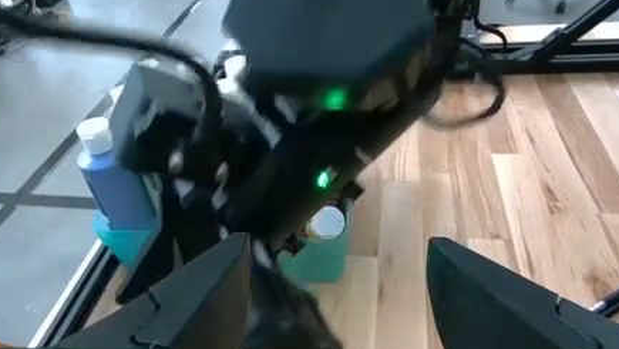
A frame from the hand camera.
<question>Has the blue bottle at (113, 181) got more than 0.9 metres of space between it and the camera?
A: Yes
B: No</question>
<answer>B: No</answer>
<question>Has pixel (483, 264) got more than 0.05 metres of space between it and the camera?
A: Yes
B: No</question>
<answer>A: Yes</answer>
<question>Has pixel (514, 180) got more than 0.23 metres of space between it and the camera?
A: No
B: Yes</question>
<answer>B: Yes</answer>
<question>Has pixel (0, 161) got more than 3 metres of space between it and the camera?
A: No
B: Yes</question>
<answer>A: No</answer>
<question>Has pixel (366, 346) got more than 0.2 metres of space between it and the camera?
A: No
B: Yes</question>
<answer>B: Yes</answer>
